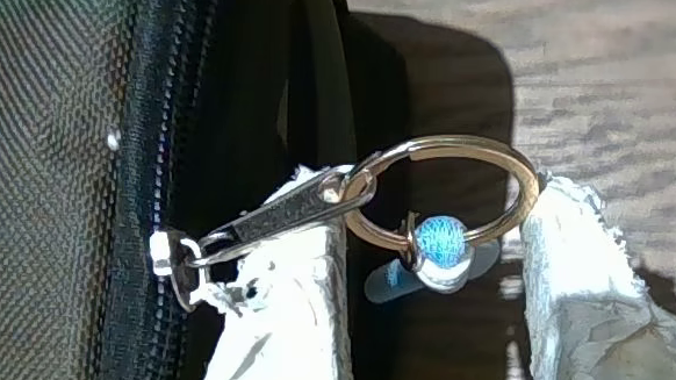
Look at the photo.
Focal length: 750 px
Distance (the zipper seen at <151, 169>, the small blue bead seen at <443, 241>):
4.8 centimetres
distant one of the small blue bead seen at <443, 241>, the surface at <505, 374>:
the surface at <505, 374>
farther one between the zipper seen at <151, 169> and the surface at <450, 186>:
the surface at <450, 186>
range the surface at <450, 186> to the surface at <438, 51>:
5.4 centimetres
